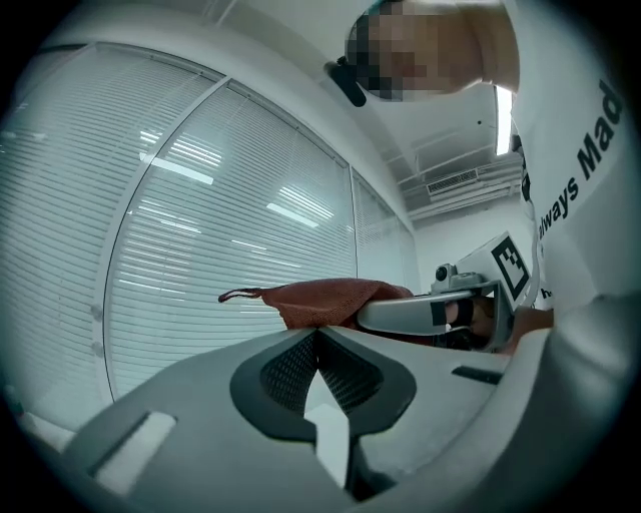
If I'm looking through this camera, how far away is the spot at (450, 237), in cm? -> 214.2
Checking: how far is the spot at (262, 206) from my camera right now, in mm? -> 577
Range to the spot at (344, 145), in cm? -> 115.7
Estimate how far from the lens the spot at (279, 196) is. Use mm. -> 644
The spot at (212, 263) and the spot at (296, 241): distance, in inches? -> 13.8
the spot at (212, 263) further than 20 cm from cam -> yes
